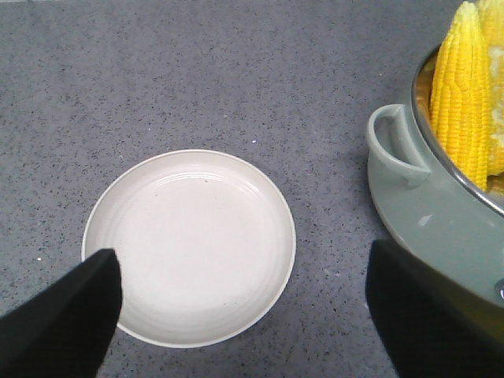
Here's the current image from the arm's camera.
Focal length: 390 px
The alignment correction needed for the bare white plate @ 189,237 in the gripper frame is 5 cm left and 13 cm down.
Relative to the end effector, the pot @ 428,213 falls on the right.
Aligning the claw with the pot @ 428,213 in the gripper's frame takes 15 cm right and 7 cm down.
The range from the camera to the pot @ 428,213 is 32 cm.
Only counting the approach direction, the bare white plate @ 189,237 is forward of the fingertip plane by 23 cm.
